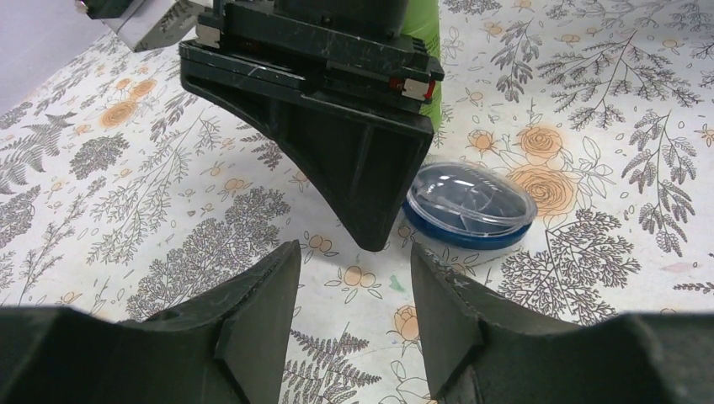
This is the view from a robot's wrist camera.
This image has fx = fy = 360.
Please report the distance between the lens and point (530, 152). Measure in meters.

0.245 meters

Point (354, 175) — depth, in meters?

0.162 meters

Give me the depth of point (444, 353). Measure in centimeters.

8.8 centimeters

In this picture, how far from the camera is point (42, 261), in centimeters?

28.4 centimeters

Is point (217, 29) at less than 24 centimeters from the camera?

yes

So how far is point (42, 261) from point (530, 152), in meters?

0.378 meters

